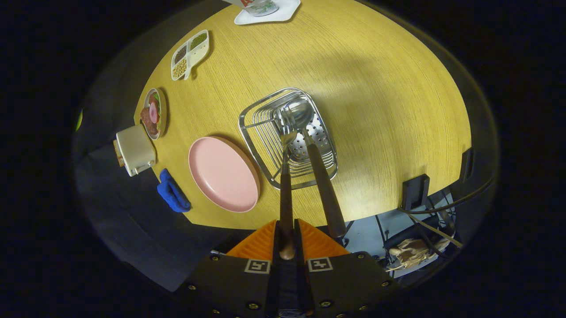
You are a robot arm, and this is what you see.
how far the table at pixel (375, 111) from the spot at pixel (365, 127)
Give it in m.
About 0.035 metres, straight-line.
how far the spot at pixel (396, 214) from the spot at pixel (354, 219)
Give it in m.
About 1.180 metres, straight-line.
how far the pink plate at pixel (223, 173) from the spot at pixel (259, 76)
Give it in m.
About 0.249 metres, straight-line.
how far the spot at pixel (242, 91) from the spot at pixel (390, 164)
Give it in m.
About 0.295 metres, straight-line.
